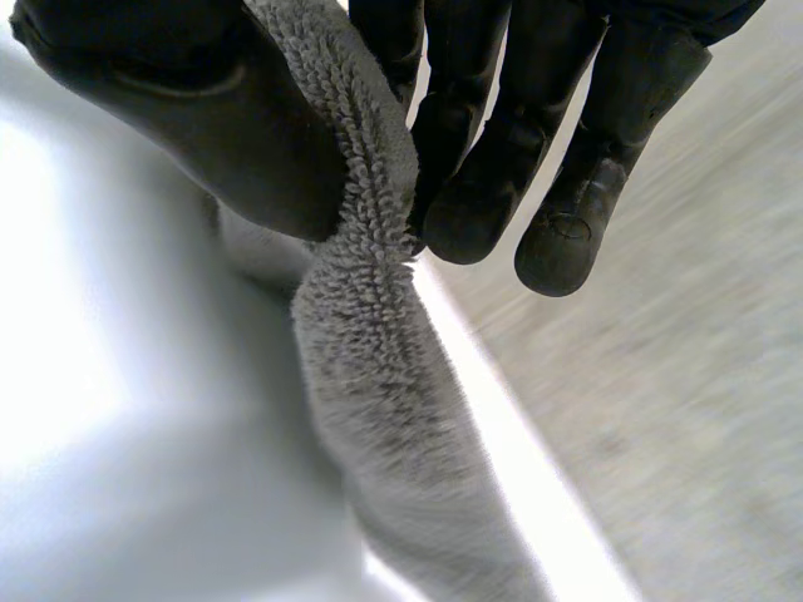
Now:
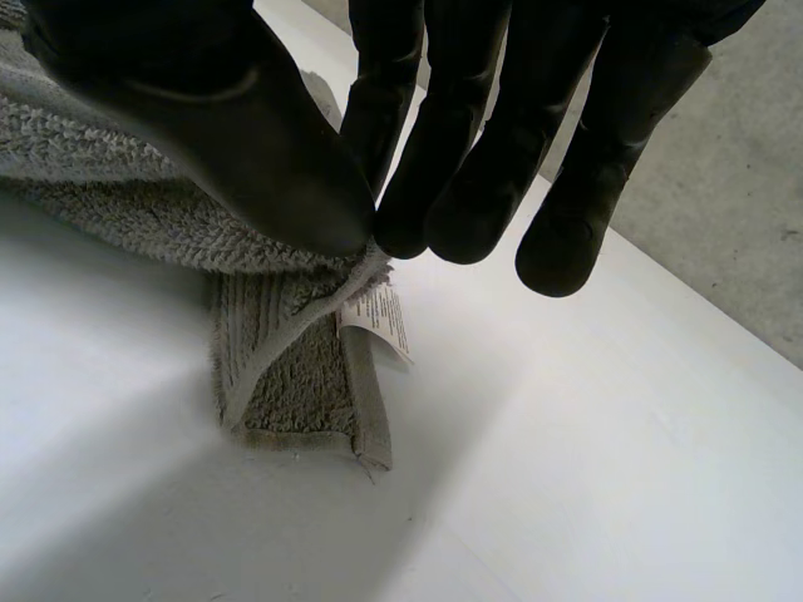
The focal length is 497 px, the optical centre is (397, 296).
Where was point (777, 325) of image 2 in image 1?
out of view
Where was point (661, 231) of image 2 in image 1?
[637, 546]
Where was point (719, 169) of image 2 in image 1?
[713, 512]
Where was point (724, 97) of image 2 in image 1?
[734, 442]
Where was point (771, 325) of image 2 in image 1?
out of view
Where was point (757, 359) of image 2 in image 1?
out of view
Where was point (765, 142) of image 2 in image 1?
[767, 507]
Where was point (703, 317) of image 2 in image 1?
out of view
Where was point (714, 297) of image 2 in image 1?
out of view
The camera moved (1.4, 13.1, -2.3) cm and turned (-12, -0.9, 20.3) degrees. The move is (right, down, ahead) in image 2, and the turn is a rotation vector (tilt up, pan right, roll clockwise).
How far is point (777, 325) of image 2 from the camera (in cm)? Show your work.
Same point in image 1: out of view, so can't triangulate
Depth ≈ 55.9 cm
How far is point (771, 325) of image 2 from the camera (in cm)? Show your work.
Same point in image 1: out of view, so can't triangulate
Depth ≈ 56.2 cm
